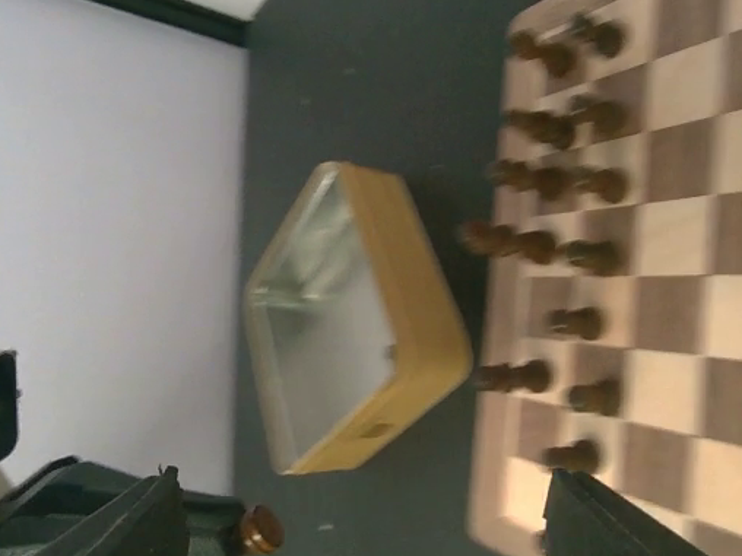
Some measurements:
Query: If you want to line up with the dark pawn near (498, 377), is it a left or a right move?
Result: Right.
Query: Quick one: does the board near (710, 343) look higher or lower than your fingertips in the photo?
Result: Higher.
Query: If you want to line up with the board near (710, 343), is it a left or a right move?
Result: Right.
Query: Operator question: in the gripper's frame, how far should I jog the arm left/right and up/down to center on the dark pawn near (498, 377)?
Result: Right 6.2 cm and down 7.0 cm.
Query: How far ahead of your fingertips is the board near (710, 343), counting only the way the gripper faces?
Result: 11.5 cm.
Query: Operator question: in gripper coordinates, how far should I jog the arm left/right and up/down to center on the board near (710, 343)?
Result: Right 13.0 cm and down 3.4 cm.
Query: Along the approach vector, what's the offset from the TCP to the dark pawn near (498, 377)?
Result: 14.7 cm.
